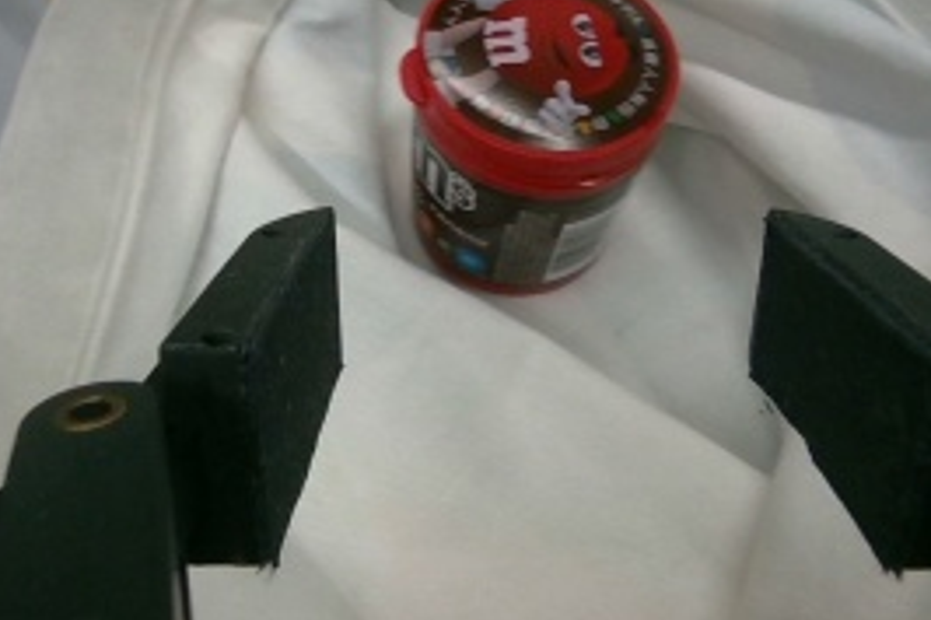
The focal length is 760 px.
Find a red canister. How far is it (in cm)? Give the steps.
Pixel: (540, 64)
Endpoints: (404, 62), (632, 176)
Apparent size = √((632 - 404)² + (176 - 62)²) = 255 px
Physical size ≈ 6.0 cm
Depth = focal length · physical size / apparent size = 760 · 6.0 / 255 = 17.9 cm
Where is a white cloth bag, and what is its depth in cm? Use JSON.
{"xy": [568, 485], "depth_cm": 16.4}
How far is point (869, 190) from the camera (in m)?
0.202
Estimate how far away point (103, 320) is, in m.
0.171
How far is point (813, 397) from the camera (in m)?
0.089
